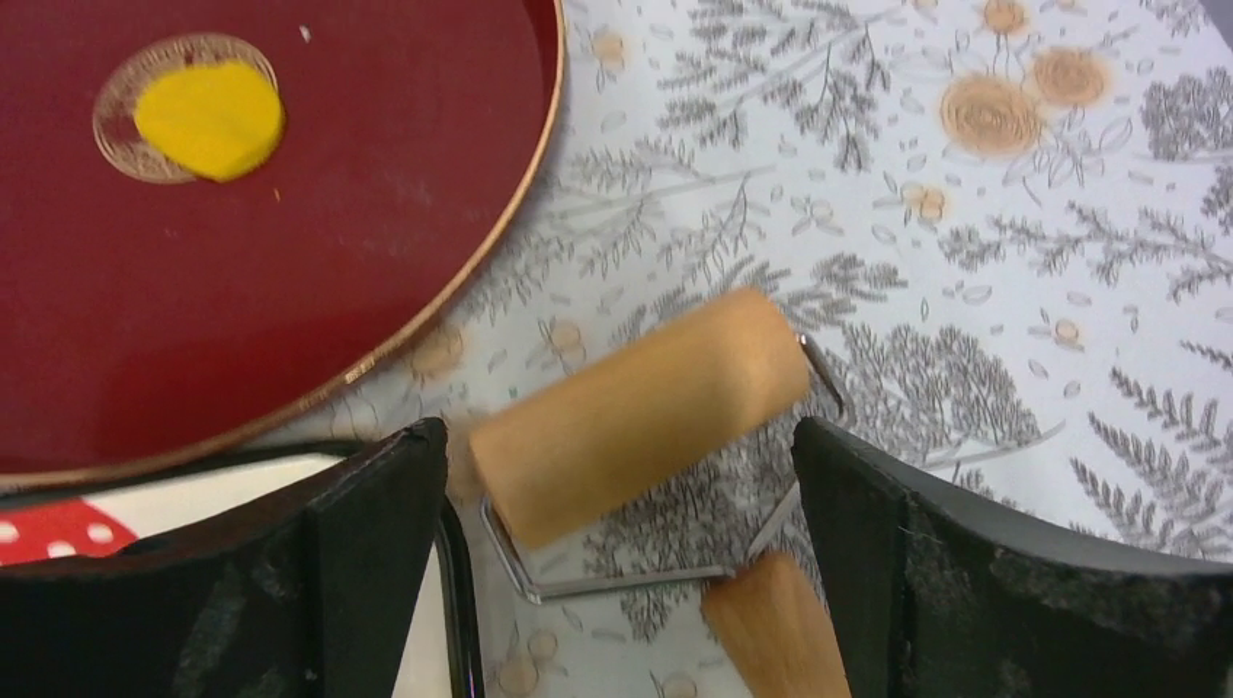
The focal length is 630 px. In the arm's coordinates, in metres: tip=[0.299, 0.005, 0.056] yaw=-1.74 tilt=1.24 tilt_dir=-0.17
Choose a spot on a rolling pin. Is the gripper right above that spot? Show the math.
Rolling pin: at (572, 454)
Where the gripper would land: (619, 449)
Gap right in the image ≈ -0.013 m
Gap up in the image ≈ -0.002 m
Image right, in the arm's axes = (cos(yaw), sin(yaw)) = (cos(-1.74), sin(-1.74)) = (-0.168, -0.986)
Image up, in the arm's axes = (-sin(yaw), cos(yaw)) = (0.986, -0.168)
Move = gap right · image right + gap up · image up = -0.013 · (-0.168, -0.986) + (-0.002) · (0.986, -0.168) = (0.000, 0.013) m
Goal = tip + move = (0.299, 0.005) + (0.000, 0.013) = (0.299, 0.018) m
Distance to move = √(0.000² + 0.013²) = 0.013 m
Lined up (within 0.02 m)? 0.013 < 0.02, so yes
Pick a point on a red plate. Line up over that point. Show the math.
Red plate: at (207, 298)
Where the gripper would land: (619, 449)
Gap right in the image ≈ -0.144 m
Gap up in the image ≈ 0.060 m
Image right, in the arm's axes = (cos(yaw), sin(yaw)) = (cos(-1.74), sin(-1.74)) = (-0.168, -0.986)
Image up, in the arm's axes = (-sin(yaw), cos(yaw)) = (0.986, -0.168)
Move = gap right · image right + gap up · image up = -0.144 · (-0.168, -0.986) + 0.060 · (0.986, -0.168) = (0.083, 0.132) m
Goal = tip + move = (0.299, 0.005) + (0.083, 0.132) = (0.382, 0.137) m
Distance to move = √(0.083² + 0.132²) = 0.156 m
Already lined up (within 0.02 m)? 0.156 ≥ 0.02, so no
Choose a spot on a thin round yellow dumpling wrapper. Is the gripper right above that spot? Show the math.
Thin round yellow dumpling wrapper: at (207, 115)
Where the gripper would land: (619, 449)
Gap right in the image ≈ -0.159 m
Gap up in the image ≈ 0.135 m
Image right, in the arm's axes = (cos(yaw), sin(yaw)) = (cos(-1.74), sin(-1.74)) = (-0.168, -0.986)
Image up, in the arm's axes = (-sin(yaw), cos(yaw)) = (0.986, -0.168)
Move = gap right · image right + gap up · image up = -0.159 · (-0.168, -0.986) + 0.135 · (0.986, -0.168) = (0.160, 0.134) m
Goal = tip + move = (0.299, 0.005) + (0.160, 0.134) = (0.459, 0.139) m
Distance to move = √(0.160² + 0.134²) = 0.209 m
Lined up (within 0.02 m)? 0.209 ≥ 0.02, so no
